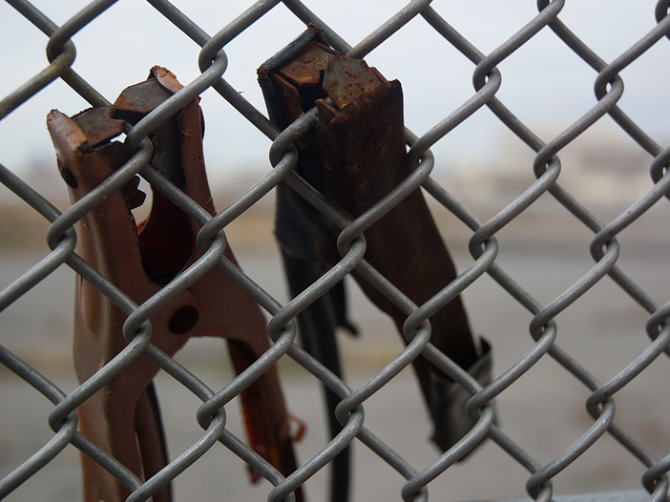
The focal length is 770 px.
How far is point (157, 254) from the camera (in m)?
0.308
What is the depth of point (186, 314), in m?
0.312
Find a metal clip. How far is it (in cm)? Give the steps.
Pixel: (143, 277)
Edges: (124, 94), (170, 494)
Apparent size = √((170 - 124)² + (494 - 94)²) = 403 px
Real size ≈ 16.0 cm
Distance from the camera = focal length · real size / apparent size = 770 · 16.0 / 403 = 30.6 cm
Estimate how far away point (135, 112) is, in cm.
26.5
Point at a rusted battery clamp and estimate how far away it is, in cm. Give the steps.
Pixel: (355, 186)
Edges: (295, 40), (461, 435)
Apparent size = √((461 - 295)² + (435 - 40)²) = 428 px
Real size ≈ 16.5 cm
Distance from the camera = focal length · real size / apparent size = 770 · 16.5 / 428 = 29.7 cm
